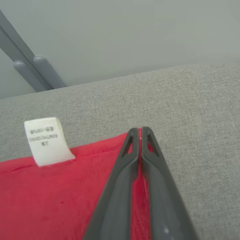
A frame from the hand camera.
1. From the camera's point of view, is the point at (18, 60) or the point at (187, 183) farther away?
The point at (18, 60).
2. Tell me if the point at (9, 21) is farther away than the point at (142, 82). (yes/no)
Yes.
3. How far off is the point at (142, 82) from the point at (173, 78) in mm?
43 millimeters.
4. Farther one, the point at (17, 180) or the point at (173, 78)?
The point at (173, 78).
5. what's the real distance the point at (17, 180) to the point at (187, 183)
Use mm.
165 millimeters.
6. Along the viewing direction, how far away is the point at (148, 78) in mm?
230 millimeters.
